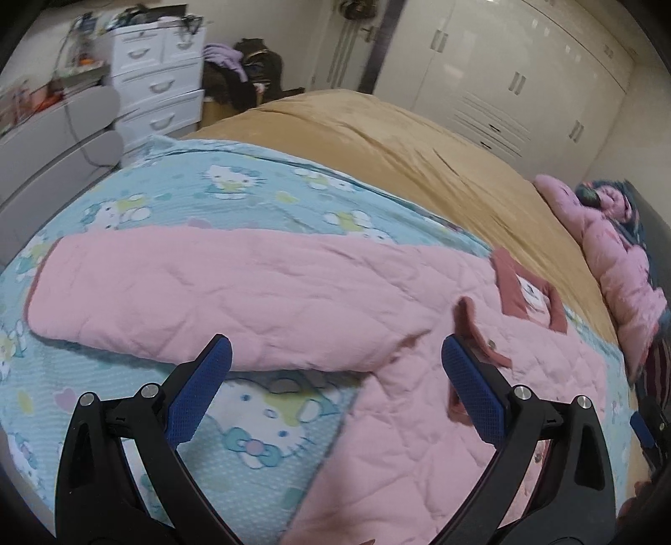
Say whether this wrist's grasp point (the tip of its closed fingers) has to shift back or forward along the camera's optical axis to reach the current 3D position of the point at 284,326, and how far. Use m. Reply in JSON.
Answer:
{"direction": "forward", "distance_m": 0.073}

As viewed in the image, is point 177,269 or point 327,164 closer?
point 177,269

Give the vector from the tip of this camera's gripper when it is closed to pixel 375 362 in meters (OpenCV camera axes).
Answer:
(0.037, 0.052, 0.088)

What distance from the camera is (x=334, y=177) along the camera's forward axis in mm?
476

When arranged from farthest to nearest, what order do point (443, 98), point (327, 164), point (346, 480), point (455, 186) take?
point (443, 98)
point (455, 186)
point (327, 164)
point (346, 480)

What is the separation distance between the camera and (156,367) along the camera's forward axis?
0.183m

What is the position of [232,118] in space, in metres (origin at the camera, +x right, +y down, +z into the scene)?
(-0.288, -0.418, 0.600)

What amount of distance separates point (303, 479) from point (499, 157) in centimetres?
274.8

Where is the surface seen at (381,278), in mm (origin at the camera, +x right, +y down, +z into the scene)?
(53, 14, 295)

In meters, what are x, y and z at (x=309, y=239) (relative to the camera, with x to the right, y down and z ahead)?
(-0.030, -0.032, 0.303)

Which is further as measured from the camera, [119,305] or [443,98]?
[443,98]

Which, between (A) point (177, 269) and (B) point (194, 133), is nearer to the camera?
(A) point (177, 269)

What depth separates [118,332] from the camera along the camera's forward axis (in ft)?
0.515

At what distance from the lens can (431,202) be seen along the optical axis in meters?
0.529

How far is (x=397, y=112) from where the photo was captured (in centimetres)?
115.8

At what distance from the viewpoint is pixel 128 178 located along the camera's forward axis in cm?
33.1

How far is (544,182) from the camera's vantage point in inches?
45.11

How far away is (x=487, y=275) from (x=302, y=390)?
32.6cm

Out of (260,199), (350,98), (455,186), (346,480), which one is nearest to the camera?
(346,480)

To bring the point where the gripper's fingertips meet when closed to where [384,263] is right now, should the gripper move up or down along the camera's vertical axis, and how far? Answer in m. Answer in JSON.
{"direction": "up", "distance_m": 0.038}

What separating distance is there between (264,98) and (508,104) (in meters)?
2.098

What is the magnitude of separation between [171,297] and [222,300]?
0.164 ft

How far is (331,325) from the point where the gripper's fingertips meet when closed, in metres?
0.086

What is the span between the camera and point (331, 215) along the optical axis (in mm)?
398

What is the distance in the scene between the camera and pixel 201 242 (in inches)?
10.07

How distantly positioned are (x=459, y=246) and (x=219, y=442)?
460 millimetres

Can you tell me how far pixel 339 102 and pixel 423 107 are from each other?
1.506 m
